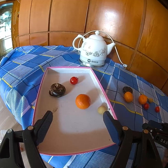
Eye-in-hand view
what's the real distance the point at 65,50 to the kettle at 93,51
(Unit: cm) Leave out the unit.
31.6
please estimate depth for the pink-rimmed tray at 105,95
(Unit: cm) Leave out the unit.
22.3
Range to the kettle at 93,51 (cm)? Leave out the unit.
36.6
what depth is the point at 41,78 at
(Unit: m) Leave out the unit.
0.264
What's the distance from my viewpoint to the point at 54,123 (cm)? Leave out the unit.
15.9
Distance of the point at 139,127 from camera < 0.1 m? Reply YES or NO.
NO
